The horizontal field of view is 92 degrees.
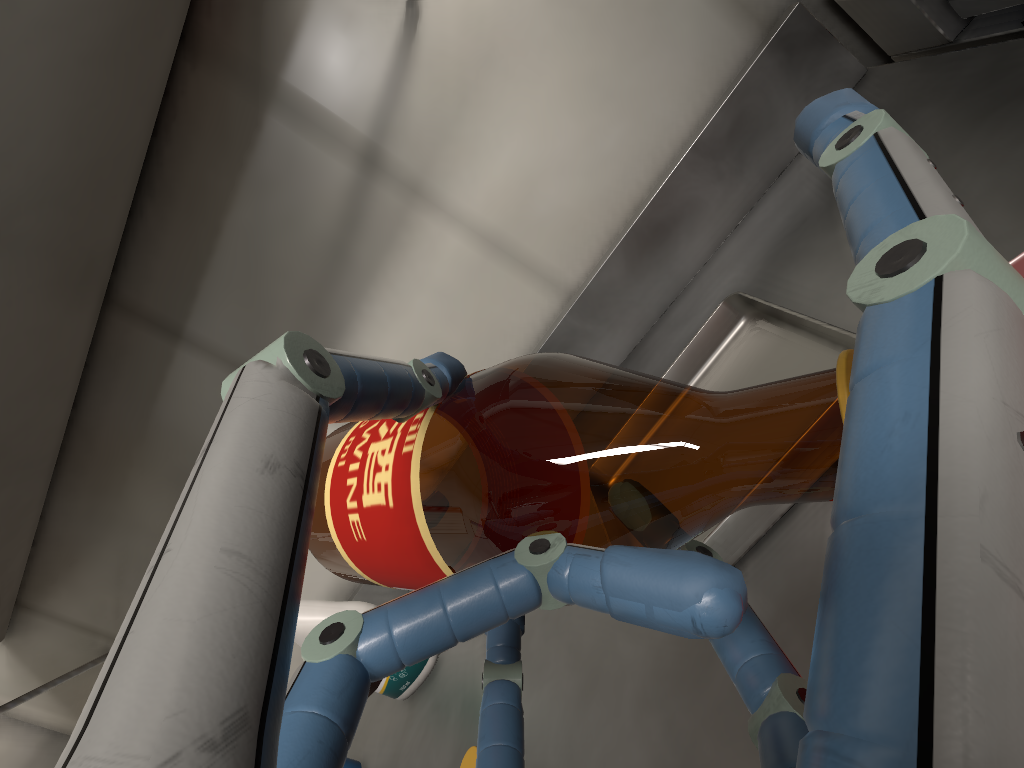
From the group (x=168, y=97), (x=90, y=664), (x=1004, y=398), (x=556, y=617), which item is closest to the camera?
(x=1004, y=398)

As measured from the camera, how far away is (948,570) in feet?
0.12

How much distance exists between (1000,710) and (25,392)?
2.393ft

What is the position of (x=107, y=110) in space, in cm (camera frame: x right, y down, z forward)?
(-34.0, -23.0, 41.3)

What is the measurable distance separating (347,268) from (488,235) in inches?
6.28

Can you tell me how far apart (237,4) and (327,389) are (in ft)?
1.75

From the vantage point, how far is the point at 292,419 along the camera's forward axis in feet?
0.22

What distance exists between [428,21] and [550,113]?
0.13 metres

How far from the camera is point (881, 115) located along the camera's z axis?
88 mm

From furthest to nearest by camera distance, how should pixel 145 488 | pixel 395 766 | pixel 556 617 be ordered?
1. pixel 145 488
2. pixel 395 766
3. pixel 556 617

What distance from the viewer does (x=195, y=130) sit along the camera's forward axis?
48.0 centimetres

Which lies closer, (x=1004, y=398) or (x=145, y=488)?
(x=1004, y=398)

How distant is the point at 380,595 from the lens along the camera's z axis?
0.74 m

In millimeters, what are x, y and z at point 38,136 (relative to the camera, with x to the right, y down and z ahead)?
(-353, -185, 366)

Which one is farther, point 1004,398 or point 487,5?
point 487,5

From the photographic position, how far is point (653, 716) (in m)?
0.28

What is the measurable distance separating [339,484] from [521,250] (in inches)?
15.79

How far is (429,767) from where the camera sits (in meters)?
0.47

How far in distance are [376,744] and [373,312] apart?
21.00 inches

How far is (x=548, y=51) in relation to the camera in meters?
0.45

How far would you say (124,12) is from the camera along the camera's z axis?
1.233ft

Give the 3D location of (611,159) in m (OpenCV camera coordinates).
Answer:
(0.099, -0.223, 0.488)

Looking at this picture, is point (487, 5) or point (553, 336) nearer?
point (487, 5)
